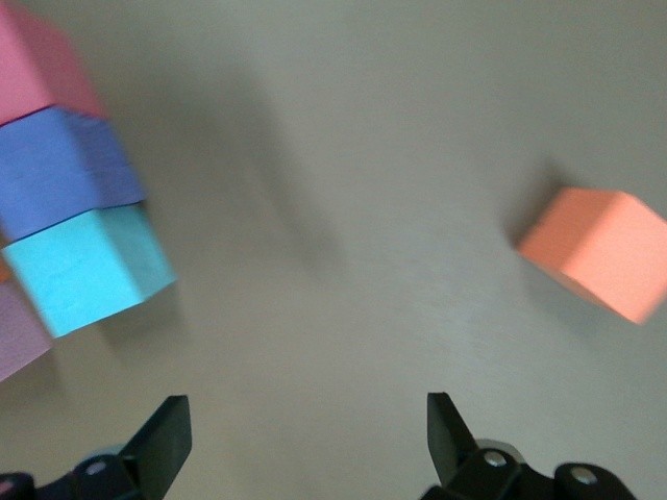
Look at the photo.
the turquoise block at (98, 263) left/right of gripper: left
nearest to tool tip (the purple block at (24, 339) vs the orange block at (598, 242)): orange block
in-hand camera vertical offset from the gripper's centerline to the turquoise block at (98, 263) (cm; count down as positive): -4.5
the turquoise block at (98, 263) distance along gripper axis (cm): 7.6
